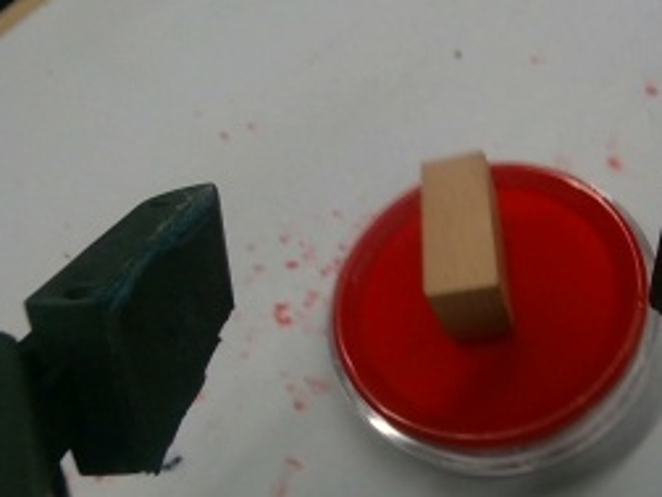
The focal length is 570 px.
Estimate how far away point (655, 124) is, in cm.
16.5
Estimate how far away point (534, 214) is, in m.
0.145
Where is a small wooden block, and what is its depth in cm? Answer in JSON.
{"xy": [463, 245], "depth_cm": 11.5}
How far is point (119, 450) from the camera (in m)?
0.071
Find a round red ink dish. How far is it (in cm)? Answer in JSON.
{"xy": [573, 314], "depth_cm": 12.7}
